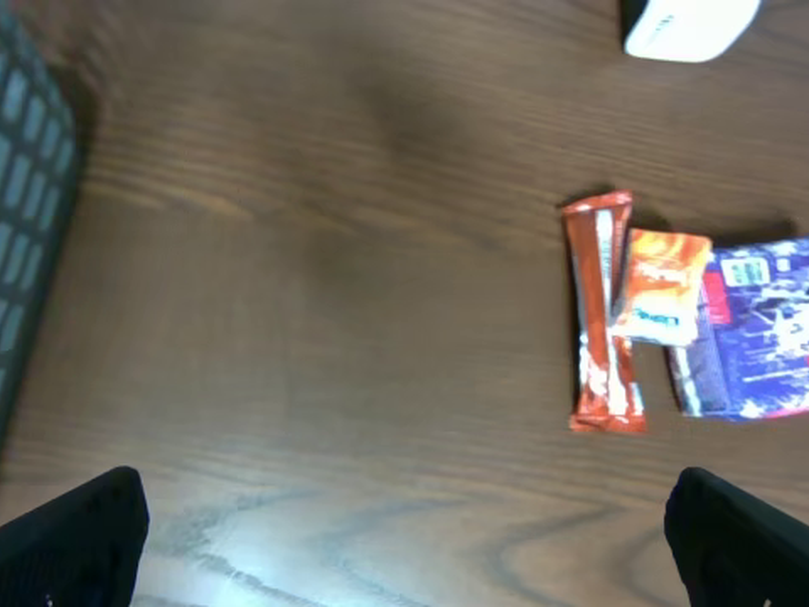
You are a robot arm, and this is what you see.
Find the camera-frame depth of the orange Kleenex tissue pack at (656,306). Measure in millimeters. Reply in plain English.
The orange Kleenex tissue pack at (656,306) lies at roughly 358 millimeters from the camera.

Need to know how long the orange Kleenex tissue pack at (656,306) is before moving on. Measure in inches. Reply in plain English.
The span of the orange Kleenex tissue pack at (656,306) along its longest direction is 2.9 inches.

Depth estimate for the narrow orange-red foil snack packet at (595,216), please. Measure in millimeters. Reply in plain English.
The narrow orange-red foil snack packet at (595,216) has a depth from the camera of 405 millimeters.

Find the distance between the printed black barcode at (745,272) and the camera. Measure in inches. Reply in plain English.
The estimated depth of the printed black barcode at (745,272) from the camera is 14.8 inches.

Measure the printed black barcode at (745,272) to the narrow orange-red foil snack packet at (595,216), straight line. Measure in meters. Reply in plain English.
In the real scene, the printed black barcode at (745,272) and the narrow orange-red foil snack packet at (595,216) are separated by 0.108 meters, point to point.

